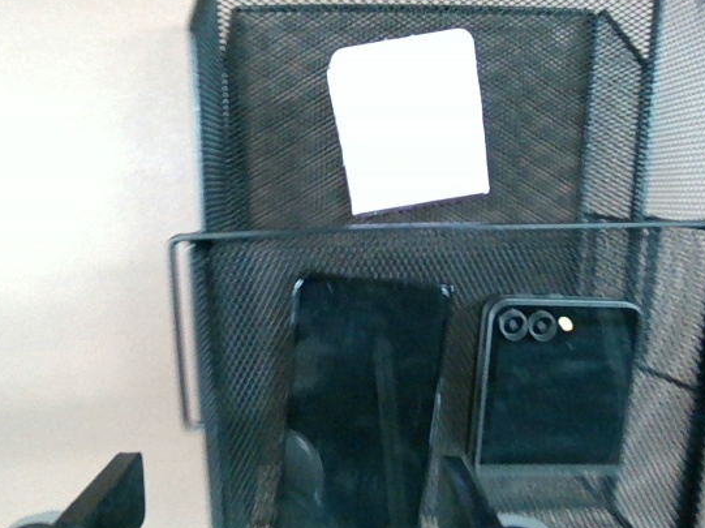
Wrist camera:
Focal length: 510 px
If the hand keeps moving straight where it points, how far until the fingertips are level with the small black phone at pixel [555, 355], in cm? 6.6
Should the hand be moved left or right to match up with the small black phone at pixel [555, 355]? right
